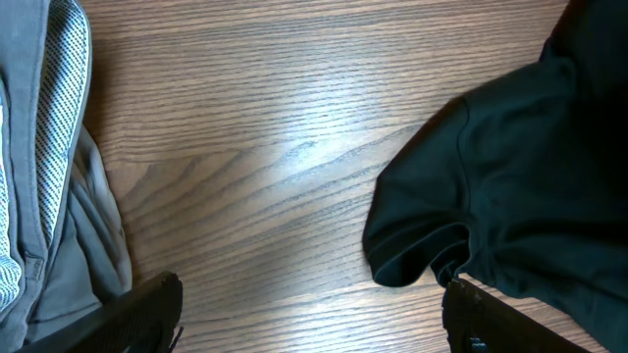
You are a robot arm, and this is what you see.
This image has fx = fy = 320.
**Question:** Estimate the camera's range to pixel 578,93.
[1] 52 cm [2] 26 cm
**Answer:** [2] 26 cm

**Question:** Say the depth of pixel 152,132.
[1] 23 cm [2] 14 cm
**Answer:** [1] 23 cm

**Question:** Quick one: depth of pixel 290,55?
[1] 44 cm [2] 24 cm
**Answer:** [2] 24 cm

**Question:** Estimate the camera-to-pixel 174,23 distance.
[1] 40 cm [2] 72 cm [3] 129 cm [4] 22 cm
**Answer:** [4] 22 cm

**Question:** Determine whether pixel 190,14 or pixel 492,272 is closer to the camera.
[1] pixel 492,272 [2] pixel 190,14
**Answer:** [2] pixel 190,14

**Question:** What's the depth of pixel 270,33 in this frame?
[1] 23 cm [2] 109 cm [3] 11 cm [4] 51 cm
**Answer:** [1] 23 cm

